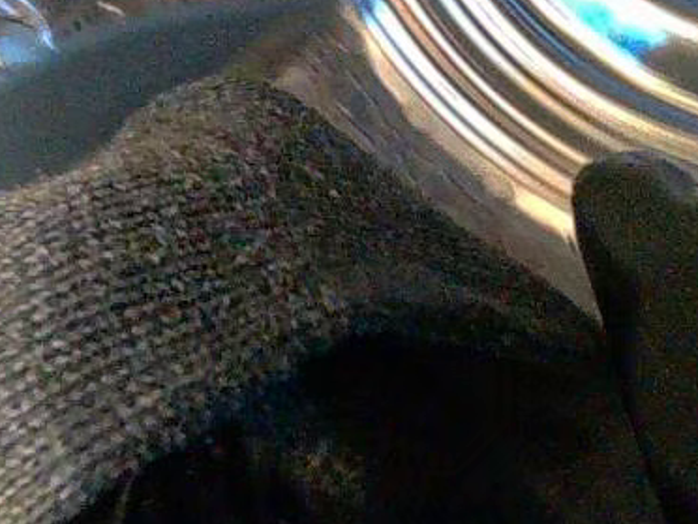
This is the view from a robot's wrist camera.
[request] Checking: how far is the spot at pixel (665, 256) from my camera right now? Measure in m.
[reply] 0.074 m
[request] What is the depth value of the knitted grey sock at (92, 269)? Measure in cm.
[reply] 5.8 cm
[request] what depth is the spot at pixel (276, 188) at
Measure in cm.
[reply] 6.7 cm
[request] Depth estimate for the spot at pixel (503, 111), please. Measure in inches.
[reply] 17.5 in
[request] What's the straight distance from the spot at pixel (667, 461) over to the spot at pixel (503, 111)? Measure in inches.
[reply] 15.3 in
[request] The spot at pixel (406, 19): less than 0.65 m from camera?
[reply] Yes
